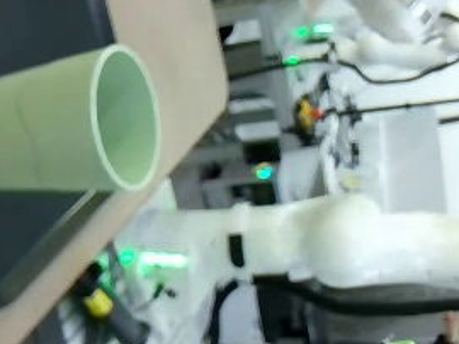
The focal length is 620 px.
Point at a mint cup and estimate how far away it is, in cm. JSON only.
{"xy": [72, 123], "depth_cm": 33.0}
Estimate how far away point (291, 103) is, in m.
2.242
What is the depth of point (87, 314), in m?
0.862
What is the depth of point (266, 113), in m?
2.606
